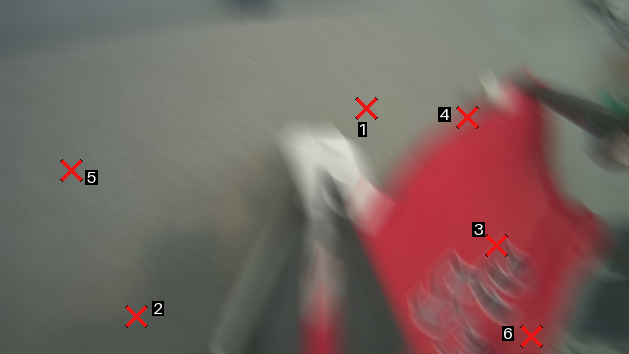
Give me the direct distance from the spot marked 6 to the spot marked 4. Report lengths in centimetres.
23
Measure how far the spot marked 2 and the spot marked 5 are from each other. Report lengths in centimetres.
9
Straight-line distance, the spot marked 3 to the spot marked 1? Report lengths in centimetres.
19
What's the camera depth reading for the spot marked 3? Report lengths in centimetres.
23
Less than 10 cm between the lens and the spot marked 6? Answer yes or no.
no
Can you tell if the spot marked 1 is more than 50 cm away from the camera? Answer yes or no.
no
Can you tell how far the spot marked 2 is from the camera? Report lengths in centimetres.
12
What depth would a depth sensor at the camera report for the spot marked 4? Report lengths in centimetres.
26
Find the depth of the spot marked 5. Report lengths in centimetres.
13
